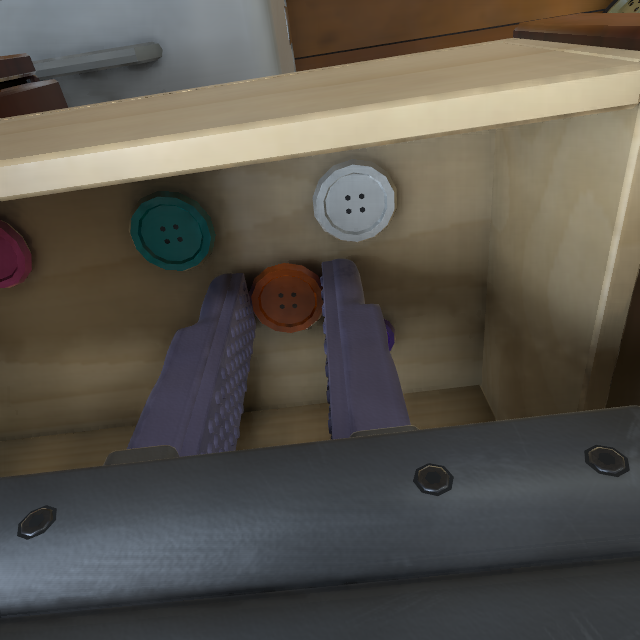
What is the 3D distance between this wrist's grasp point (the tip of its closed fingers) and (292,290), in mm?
4

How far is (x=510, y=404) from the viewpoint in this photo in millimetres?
148

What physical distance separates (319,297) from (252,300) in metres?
0.021

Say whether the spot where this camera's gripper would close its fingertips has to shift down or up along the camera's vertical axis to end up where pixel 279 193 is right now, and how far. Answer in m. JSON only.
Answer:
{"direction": "up", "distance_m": 0.029}

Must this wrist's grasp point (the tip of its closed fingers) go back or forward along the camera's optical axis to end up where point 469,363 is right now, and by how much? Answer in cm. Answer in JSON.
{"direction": "forward", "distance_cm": 2.3}

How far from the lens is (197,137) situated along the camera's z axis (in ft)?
0.233

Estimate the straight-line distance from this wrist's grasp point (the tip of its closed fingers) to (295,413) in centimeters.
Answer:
5.1

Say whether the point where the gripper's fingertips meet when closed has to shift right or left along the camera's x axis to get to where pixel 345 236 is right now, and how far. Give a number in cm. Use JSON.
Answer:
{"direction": "right", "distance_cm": 1.8}

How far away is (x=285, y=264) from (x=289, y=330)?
0.074 ft

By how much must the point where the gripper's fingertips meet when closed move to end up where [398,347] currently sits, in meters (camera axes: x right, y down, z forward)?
(0.038, 0.018, 0.018)

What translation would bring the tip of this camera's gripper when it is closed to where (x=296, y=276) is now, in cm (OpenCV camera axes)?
(0.3, -0.5, -0.7)

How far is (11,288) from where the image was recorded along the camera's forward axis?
0.155 meters

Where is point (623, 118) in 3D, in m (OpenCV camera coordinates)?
(0.047, -0.031, 0.075)

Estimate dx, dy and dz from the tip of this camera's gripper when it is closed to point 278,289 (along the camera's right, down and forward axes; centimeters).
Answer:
(-0.3, -0.1, -0.4)

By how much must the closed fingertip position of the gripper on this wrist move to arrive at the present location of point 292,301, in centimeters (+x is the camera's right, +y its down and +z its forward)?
(0.2, 0.2, -0.2)

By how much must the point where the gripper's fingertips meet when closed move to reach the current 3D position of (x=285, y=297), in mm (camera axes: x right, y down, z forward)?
(-1, 1, -2)

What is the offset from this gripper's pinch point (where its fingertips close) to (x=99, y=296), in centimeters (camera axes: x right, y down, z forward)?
(-6.2, 0.1, 0.5)

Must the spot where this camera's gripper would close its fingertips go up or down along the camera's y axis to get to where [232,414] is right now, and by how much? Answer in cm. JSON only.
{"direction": "down", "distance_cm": 3.0}

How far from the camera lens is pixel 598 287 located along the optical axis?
0.088 metres
